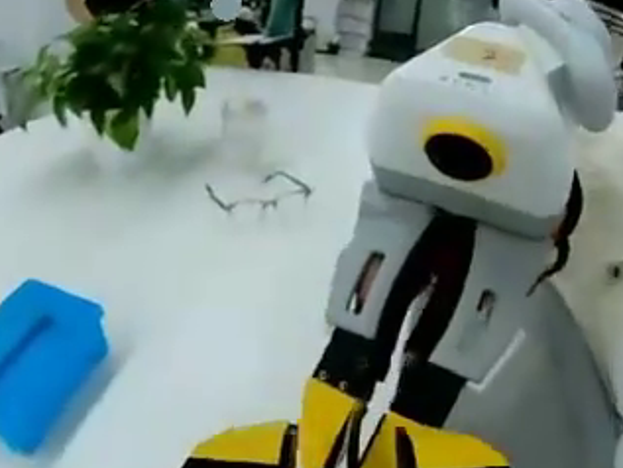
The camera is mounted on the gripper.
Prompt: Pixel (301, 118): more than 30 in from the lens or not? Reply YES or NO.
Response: YES

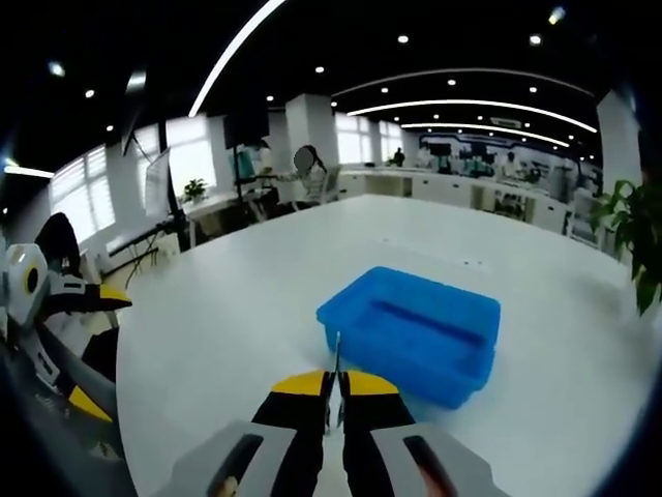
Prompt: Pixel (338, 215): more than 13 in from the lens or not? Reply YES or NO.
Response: YES

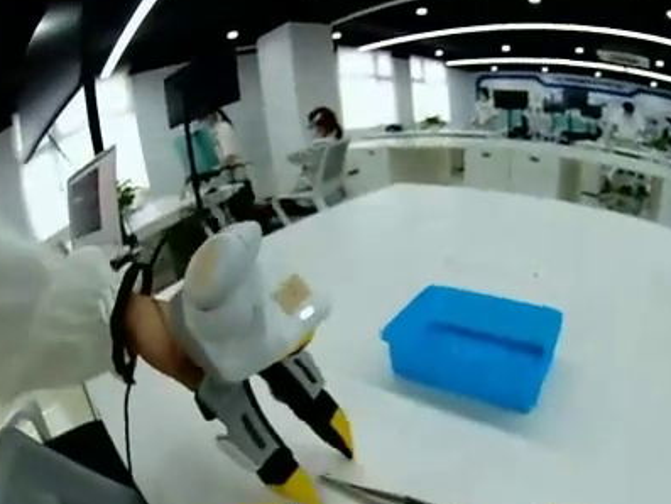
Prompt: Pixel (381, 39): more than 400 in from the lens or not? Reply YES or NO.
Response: NO

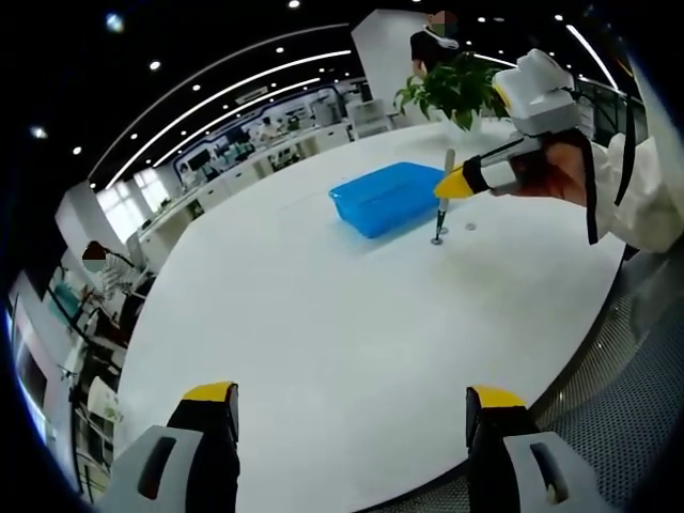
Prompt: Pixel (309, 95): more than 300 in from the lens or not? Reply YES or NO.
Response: NO

